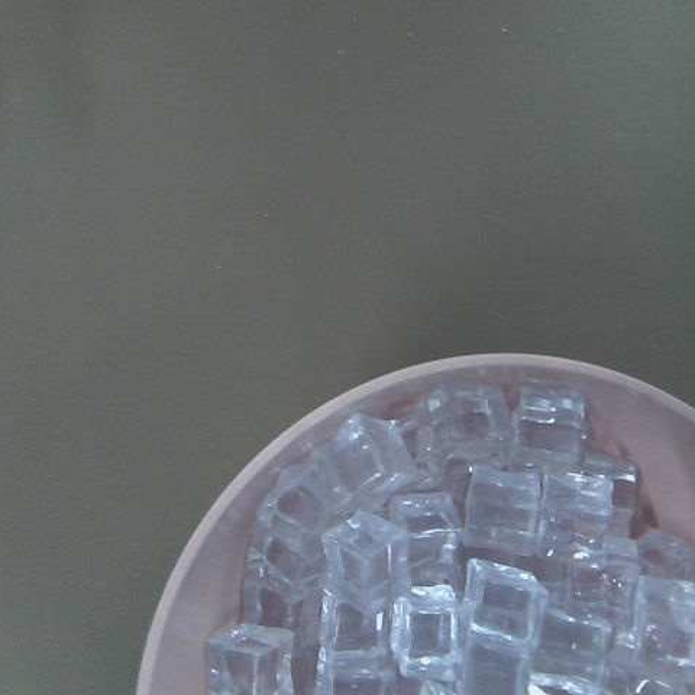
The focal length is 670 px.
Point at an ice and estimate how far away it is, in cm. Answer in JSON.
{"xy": [246, 658], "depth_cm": 20.7}
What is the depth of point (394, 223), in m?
0.29
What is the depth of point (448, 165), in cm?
29.8
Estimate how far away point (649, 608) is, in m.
0.22
